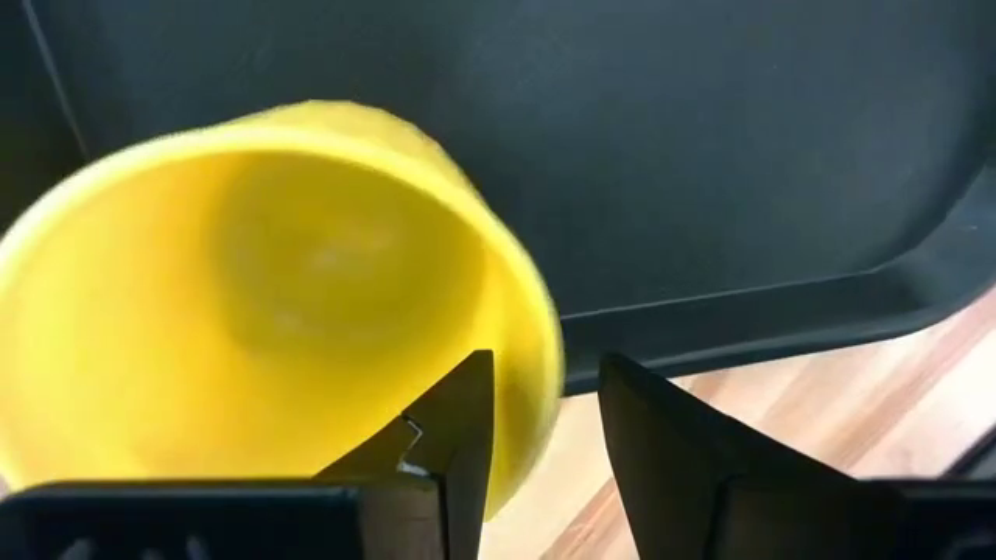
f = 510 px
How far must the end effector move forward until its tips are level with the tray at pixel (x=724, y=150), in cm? That'd be 11.5 centimetres.
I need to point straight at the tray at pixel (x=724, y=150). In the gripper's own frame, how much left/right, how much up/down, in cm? The gripper should go 8.0 centimetres right and 3.7 centimetres up.
